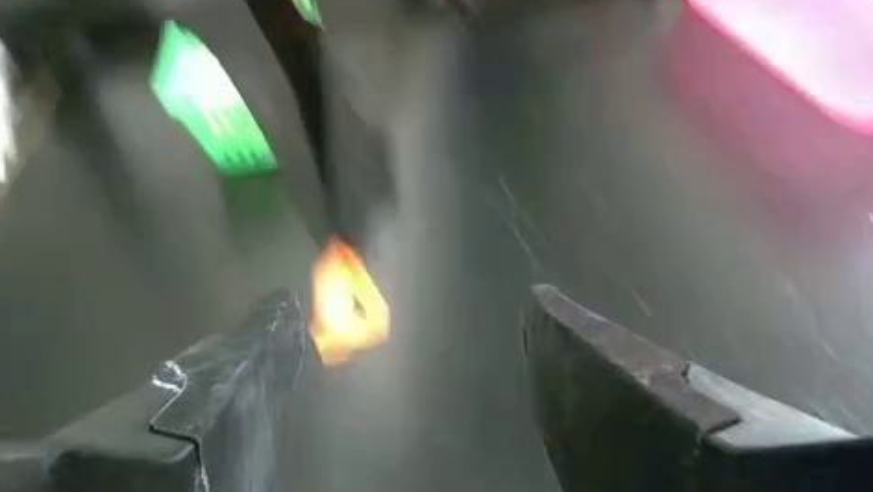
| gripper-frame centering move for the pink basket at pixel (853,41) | 215 millimeters right / 34 millimeters up |
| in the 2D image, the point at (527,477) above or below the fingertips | below |
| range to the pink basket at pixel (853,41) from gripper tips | 288 millimeters |
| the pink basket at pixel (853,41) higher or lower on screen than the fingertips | higher |
